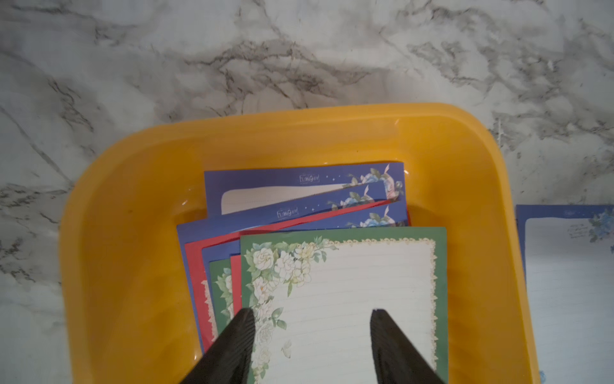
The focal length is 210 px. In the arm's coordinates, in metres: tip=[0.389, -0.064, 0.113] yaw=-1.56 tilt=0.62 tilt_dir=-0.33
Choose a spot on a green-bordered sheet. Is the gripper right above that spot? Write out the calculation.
Green-bordered sheet: at (349, 292)
Spot straight below the gripper: (287, 274)
Error right in the picture ≈ 0.053 m
Error up in the picture ≈ -0.017 m
Picture right, in the arm's axes = (cos(yaw), sin(yaw)) = (cos(-1.56), sin(-1.56)) = (0.011, -1.000)
Picture up, in the arm's axes = (-sin(yaw), cos(yaw)) = (1.000, 0.011)
Move = error right * picture right + error up * picture up = 0.053 * (0.011, -1.000) + (-0.017) * (1.000, 0.011) = (-0.016, -0.053) m
Goal = tip + move = (0.389, -0.064) + (-0.016, -0.053) = (0.373, -0.117) m
Length of the move = sqrt((-0.016)^2 + (-0.053)^2) = 0.055 m
Lined up (within 0.02 m)? 0.055 >= 0.02, so no
